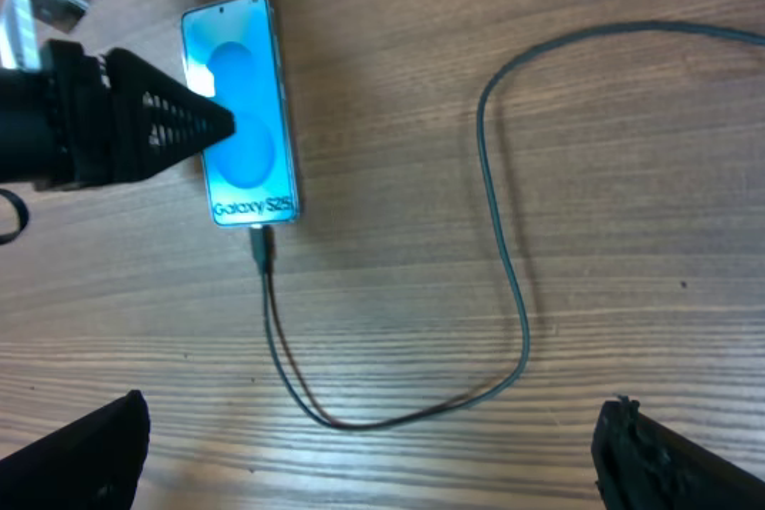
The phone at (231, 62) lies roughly 0.280 meters from the fingertips.
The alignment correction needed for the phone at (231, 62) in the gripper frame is 0.095 meters left and 0.058 meters up.
